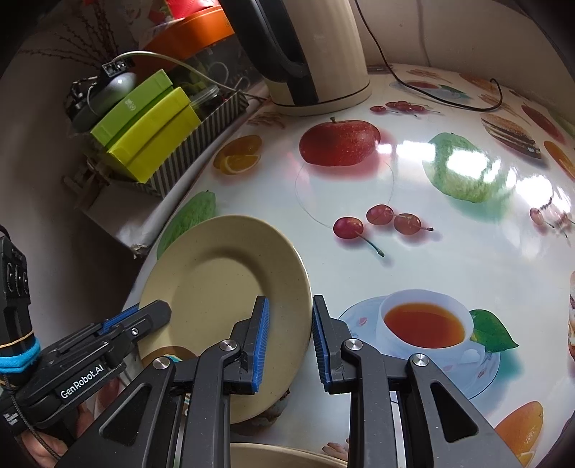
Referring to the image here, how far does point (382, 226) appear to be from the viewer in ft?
0.458

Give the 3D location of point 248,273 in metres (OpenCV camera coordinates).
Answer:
(-0.025, 0.019, 0.142)

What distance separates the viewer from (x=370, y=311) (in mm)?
117

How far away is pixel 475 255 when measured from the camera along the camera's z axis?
105 mm

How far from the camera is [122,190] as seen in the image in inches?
14.94

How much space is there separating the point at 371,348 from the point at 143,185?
1.018 ft

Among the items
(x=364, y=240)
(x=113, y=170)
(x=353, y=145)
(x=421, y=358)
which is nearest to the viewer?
(x=421, y=358)

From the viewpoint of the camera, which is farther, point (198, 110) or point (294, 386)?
point (198, 110)

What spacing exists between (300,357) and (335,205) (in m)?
0.109

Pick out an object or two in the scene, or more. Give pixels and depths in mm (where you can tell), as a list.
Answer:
- fruit-print cloth (413, 259): 121 mm
- black cable (451, 103)
- beige speckled plate (216, 274): 152 mm
- cream kettle (316, 54)

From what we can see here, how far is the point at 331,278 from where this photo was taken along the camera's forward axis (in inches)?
5.33

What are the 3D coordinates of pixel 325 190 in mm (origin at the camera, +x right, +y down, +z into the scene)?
(30, -43, 171)

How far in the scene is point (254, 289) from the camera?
0.443ft

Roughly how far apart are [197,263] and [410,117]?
0.258 m

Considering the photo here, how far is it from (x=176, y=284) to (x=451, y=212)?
21.7cm

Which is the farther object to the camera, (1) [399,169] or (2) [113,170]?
(2) [113,170]

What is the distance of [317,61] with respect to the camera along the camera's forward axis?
0.578 ft

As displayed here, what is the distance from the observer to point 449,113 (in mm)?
171
